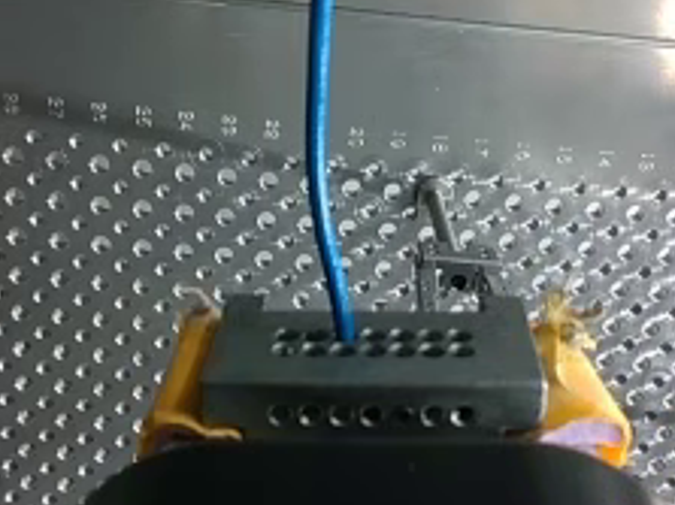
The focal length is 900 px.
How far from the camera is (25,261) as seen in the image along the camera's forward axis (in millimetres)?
455

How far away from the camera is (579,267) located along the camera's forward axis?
1.479 feet

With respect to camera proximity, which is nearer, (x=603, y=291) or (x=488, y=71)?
(x=488, y=71)

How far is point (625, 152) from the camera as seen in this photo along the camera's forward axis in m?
0.432

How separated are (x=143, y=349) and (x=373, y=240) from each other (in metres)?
0.132

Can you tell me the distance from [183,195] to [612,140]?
0.681ft

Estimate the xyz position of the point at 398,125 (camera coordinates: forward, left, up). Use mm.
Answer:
(430, -29, 60)

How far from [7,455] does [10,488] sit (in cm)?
2.1

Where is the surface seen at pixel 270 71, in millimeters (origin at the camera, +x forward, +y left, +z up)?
(422, 30, 83)

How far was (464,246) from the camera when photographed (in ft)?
1.476

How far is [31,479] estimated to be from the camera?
501 mm

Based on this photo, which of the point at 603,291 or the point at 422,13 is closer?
the point at 422,13

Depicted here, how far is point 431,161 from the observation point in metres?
0.435

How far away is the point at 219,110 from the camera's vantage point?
0.429 metres

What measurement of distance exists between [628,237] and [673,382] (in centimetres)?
8.7

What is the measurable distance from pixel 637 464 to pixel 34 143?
13.89 inches

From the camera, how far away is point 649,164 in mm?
434

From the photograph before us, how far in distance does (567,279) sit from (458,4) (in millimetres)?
146

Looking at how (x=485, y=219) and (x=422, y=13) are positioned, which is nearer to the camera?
(x=422, y=13)

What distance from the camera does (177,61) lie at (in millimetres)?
422

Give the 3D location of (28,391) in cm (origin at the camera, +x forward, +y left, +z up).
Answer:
(47.9, 16.2, -7.3)
